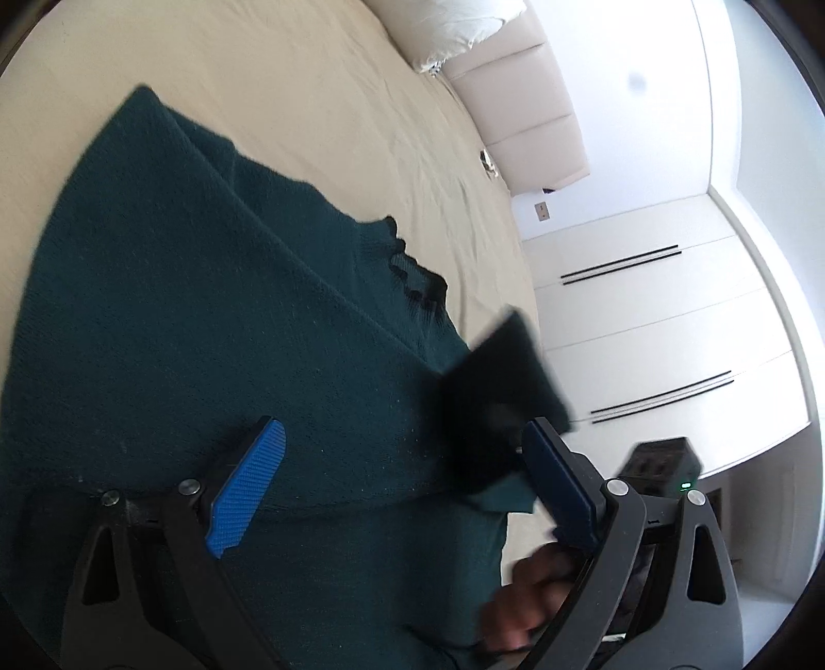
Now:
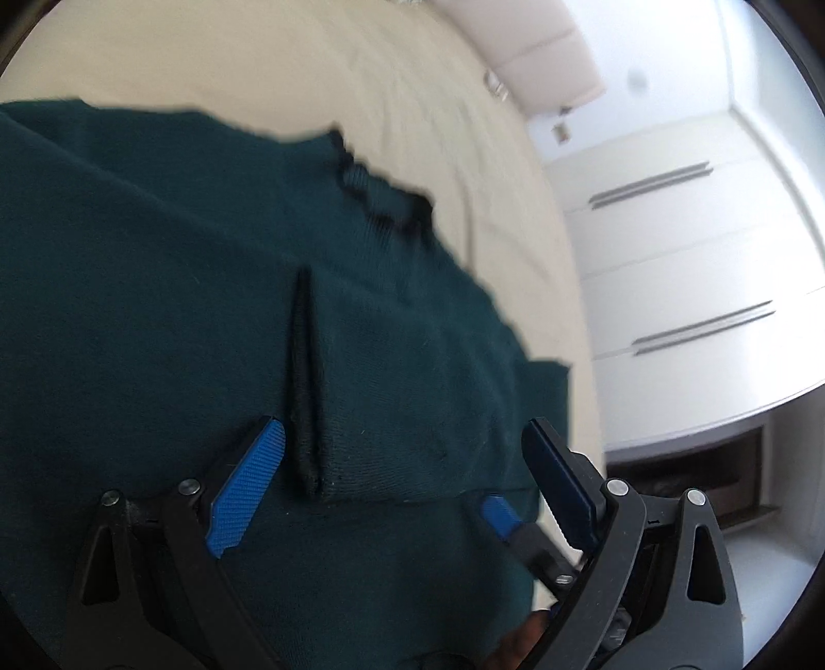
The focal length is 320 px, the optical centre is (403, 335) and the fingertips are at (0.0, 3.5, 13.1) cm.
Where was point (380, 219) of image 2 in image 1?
[413, 296]
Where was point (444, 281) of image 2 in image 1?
[445, 347]
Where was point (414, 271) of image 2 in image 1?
[428, 337]
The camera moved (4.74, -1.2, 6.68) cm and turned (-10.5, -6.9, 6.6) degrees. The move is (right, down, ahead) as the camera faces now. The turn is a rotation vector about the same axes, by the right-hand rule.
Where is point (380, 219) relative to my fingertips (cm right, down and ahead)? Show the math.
Match in image 1: (413, 296)
Lens distortion: small
Without the rotation = (413, 296) rotated by (10.5, 6.9, -6.6) degrees = (445, 230)
Shift in x = 445 − 380 = 65 px
Pixels from centre = 445 − 403 = 42 px
Depth = (focal length × move right − pixels from centre × move ahead) ÷ shift = (320 × 4.74 − 42 × 6.68) ÷ 65 = (1516.8 − 280.56) ÷ 65 = 1236.24 ÷ 65 = 19.0 cm
Right of the camera ≈ -1.4 cm
Down from the camera ≈ -7.3 cm
From the fingertips = (right, down, depth) − fingertips = (-1.4, -7.3, 19.0) − (0.0, 3.5, 13.1) = (-1.4, -10.8, 5.9) cm
Between the fingers? no
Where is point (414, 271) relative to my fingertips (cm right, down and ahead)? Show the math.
Match in image 1: (428, 337)
Lens distortion: small
Without the rotation = (428, 337) rotated by (10.5, 6.9, -6.6) degrees = (465, 272)
Shift in x = 465 − 414 = 51 px
Pixels from centre = 465 − 403 = 62 px
Depth = (focal length × move right − pixels from centre × move ahead) ÷ shift = (320 × 4.74 − 62 × 6.68) ÷ 51 = (1516.8 − 414.16) ÷ 51 = 1102.64 ÷ 51 = 21.6 cm
Right of the camera = (x − centre x) × depth ÷ focal length = (414 − 403) × 21.6 ÷ 320 = 0.7 cm
Down from the camera = (y − centre y) × depth ÷ focal length = (271 − 335) × 21.6 ÷ 320 = -4.3 cm
From the fingertips = (right, down, depth) − fingertips = (0.7, -4.3, 21.6) − (0.0, 3.5, 13.1) = (0.7, -7.8, 8.5) cm
Between the fingers? no
